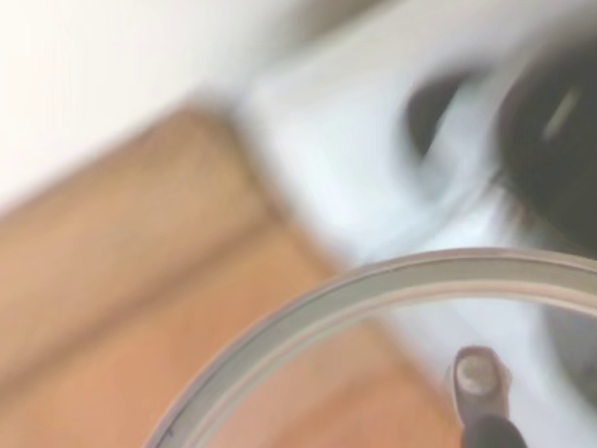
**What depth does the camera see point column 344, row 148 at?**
around 47.9 cm

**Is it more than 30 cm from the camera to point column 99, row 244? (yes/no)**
yes

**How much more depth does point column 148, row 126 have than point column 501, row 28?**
around 19.7 cm

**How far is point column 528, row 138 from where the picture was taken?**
around 45.8 cm

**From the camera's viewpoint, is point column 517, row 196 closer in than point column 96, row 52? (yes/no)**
yes

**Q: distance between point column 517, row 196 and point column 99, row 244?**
around 31.4 cm

